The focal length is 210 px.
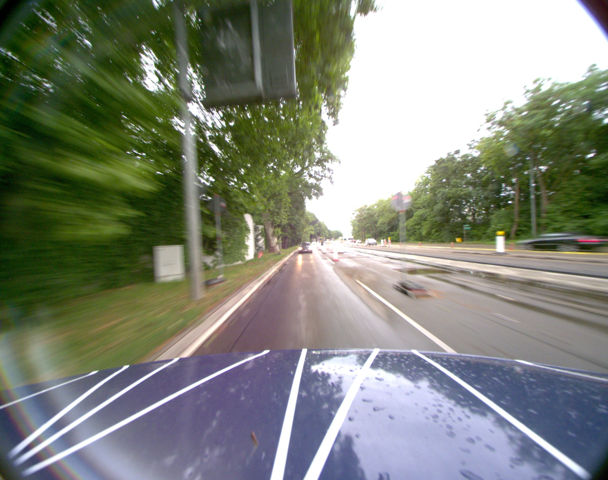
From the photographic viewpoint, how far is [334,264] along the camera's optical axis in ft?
47.4

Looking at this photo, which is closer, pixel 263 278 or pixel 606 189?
pixel 263 278

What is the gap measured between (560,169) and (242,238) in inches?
1248

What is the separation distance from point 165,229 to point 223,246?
175 inches

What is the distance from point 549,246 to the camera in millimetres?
15578

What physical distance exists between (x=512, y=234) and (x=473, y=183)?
10456 mm

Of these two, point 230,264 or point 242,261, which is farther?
point 242,261

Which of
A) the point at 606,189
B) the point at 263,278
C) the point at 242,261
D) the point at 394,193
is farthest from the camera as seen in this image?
the point at 394,193

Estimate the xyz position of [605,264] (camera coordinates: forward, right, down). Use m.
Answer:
(9.14, 12.86, 0.92)

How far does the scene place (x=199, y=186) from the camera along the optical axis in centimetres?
524

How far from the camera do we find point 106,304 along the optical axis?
17.1ft

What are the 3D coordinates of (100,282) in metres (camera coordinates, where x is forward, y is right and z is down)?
(6.52, -6.26, 1.23)

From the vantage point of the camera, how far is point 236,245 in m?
14.4

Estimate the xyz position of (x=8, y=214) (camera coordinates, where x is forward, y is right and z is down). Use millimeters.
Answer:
(3465, -4812, -456)

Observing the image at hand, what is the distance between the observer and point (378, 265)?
13.0 metres

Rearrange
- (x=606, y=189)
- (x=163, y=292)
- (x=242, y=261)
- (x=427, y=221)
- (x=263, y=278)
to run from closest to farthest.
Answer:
(x=163, y=292) < (x=263, y=278) < (x=242, y=261) < (x=606, y=189) < (x=427, y=221)

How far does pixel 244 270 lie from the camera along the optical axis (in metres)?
11.0

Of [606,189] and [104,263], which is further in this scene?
[606,189]

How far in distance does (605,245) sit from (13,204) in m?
24.6

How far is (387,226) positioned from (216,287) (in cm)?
6597

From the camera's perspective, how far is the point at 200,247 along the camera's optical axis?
12.7 m

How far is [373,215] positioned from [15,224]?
270ft

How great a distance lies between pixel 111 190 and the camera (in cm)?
259
